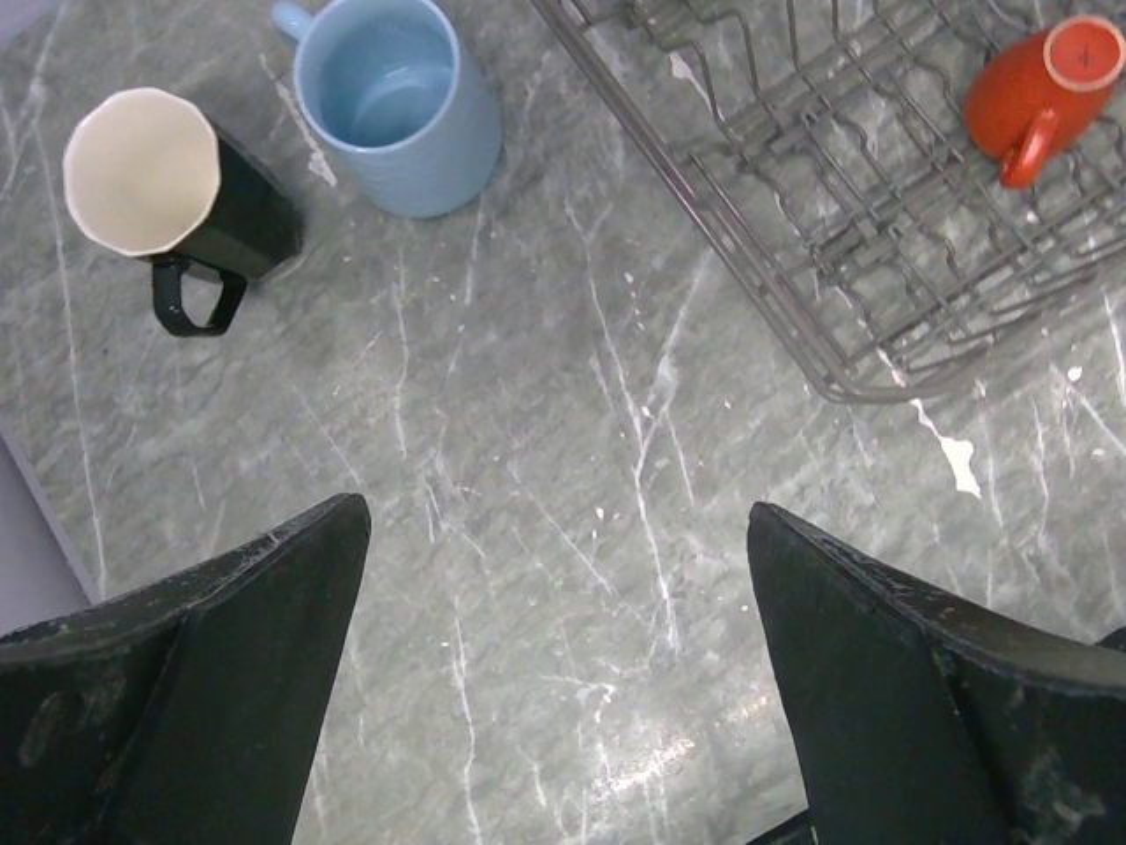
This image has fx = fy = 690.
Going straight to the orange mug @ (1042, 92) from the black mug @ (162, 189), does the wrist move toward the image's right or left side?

right

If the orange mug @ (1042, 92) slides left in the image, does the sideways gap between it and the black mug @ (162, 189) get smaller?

yes

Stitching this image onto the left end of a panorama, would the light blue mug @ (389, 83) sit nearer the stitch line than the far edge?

no

